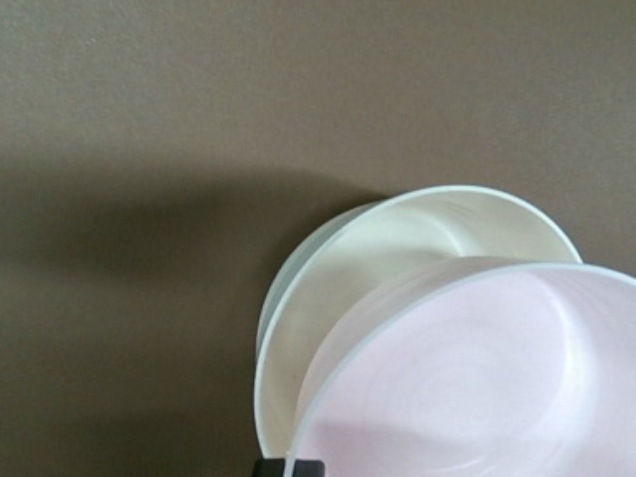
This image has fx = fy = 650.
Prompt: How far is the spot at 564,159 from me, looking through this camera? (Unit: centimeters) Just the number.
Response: 25.1

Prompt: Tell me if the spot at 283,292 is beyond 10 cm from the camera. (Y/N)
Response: Y

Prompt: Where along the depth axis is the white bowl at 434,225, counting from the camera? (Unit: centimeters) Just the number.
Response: 23.2

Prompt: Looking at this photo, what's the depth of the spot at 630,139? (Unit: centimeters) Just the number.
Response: 25.9

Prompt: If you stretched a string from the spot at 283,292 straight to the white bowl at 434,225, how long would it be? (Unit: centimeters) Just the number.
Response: 5.9

